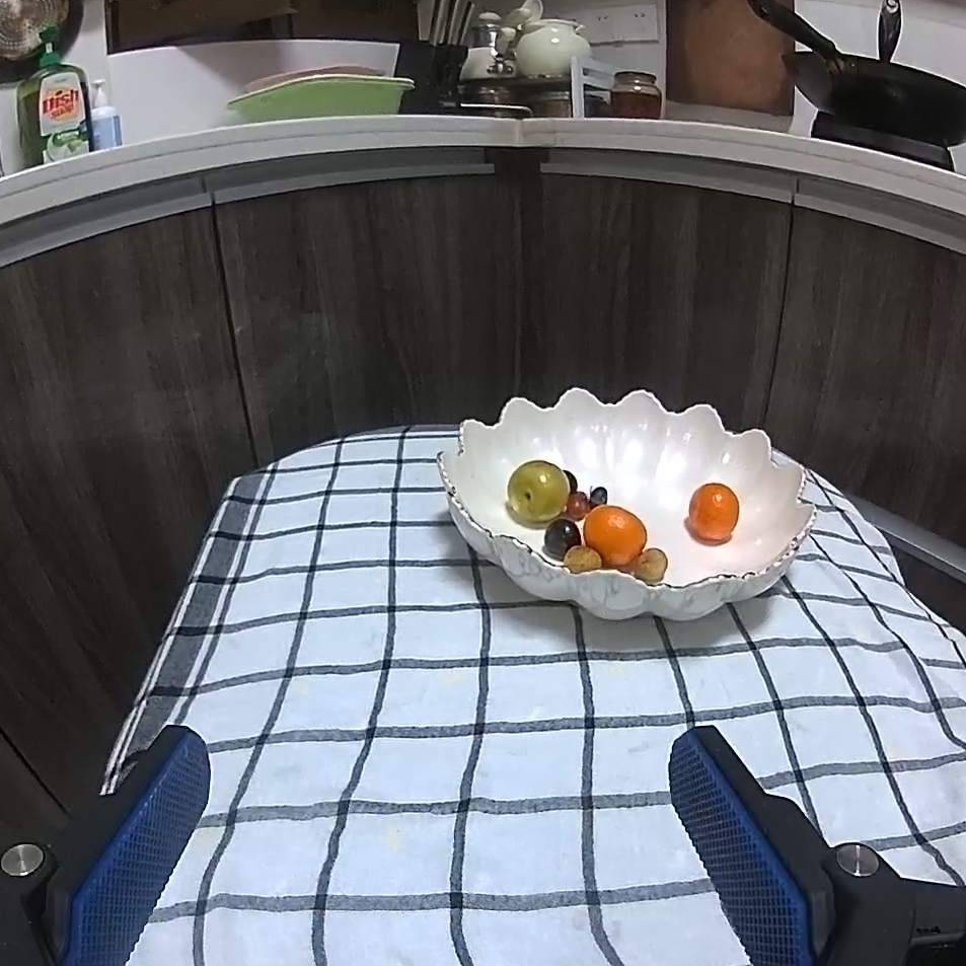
The distance between the lens and the yellow-green fruit at (538, 491) is 470 mm.
Between the checked cloth at (437, 944) and the orange at (611, 532), the more distant from the lens is the orange.
The physical width of the yellow-green fruit at (538, 491) comes out to 48 mm.
